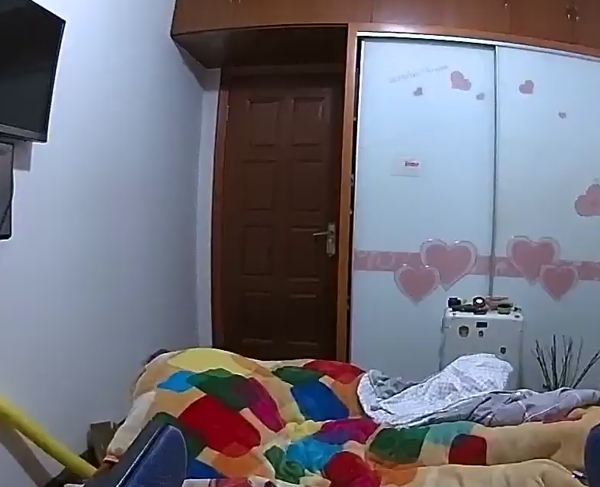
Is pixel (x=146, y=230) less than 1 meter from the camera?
No.
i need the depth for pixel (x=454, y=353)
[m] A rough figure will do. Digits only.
2.0
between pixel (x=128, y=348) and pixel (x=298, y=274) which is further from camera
pixel (x=298, y=274)
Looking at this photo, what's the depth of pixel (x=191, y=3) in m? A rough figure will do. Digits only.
2.5
